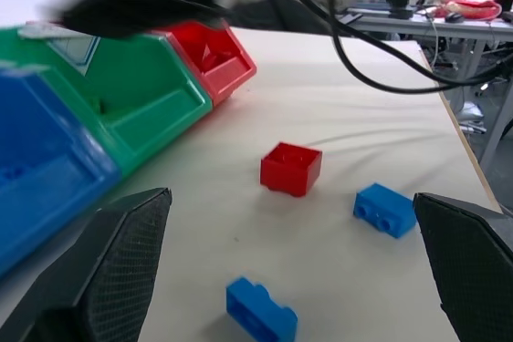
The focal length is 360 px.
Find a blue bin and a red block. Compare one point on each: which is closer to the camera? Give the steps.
Blue bin: at (42, 169), depth: about 16.6 cm
Red block: at (291, 167), depth: about 22.8 cm
Depths: 16.6 < 22.8
Answer: blue bin
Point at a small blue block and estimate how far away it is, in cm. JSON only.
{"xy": [384, 208], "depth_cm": 20.4}
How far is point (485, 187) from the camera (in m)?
0.255
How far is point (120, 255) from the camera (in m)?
0.067
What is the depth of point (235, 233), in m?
0.204
